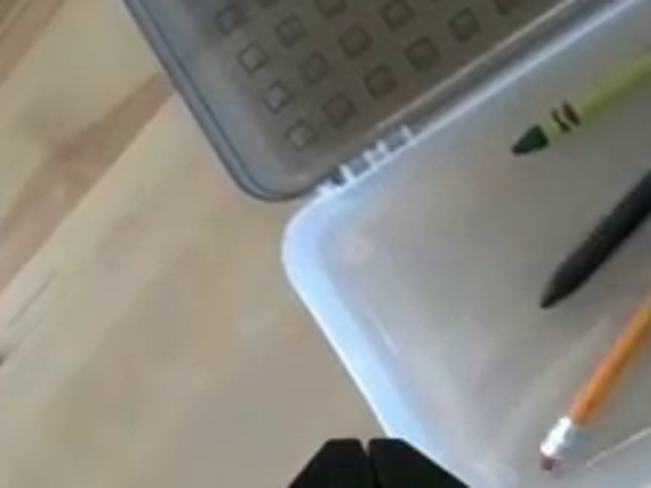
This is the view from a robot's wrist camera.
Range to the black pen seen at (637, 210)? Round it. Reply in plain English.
About 32cm from the camera.
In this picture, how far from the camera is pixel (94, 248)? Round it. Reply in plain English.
The depth is 37cm.
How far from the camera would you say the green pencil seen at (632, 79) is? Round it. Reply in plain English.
Somewhere near 32cm.
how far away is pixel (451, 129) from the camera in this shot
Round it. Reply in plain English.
Around 34cm.
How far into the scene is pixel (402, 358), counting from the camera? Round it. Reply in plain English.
The camera is 34cm from pixel (402, 358).
